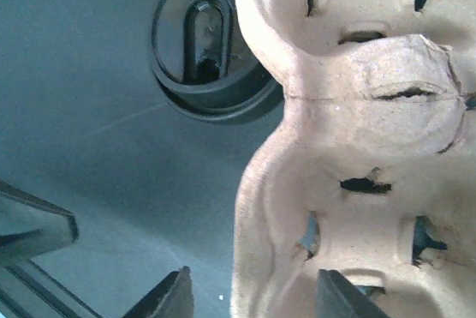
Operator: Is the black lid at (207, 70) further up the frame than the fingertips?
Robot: Yep.
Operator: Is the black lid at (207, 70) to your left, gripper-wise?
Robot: Yep.
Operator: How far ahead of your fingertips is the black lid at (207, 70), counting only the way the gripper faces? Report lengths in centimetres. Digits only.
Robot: 10.1
